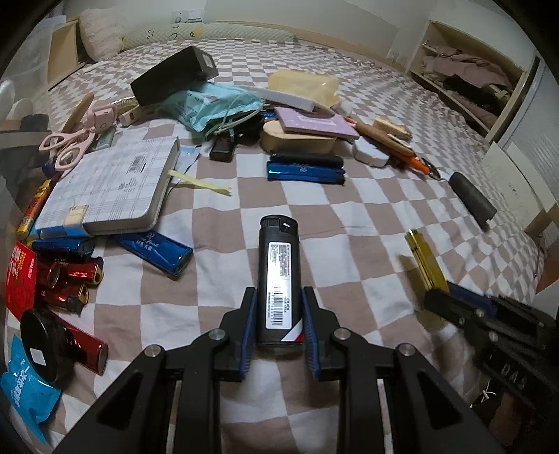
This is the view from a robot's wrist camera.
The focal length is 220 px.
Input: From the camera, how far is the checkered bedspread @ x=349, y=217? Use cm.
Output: 18.4
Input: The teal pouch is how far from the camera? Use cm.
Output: 20.0
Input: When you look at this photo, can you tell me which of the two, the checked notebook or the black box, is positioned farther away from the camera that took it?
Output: black box
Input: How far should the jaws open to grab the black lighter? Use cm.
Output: 2.4
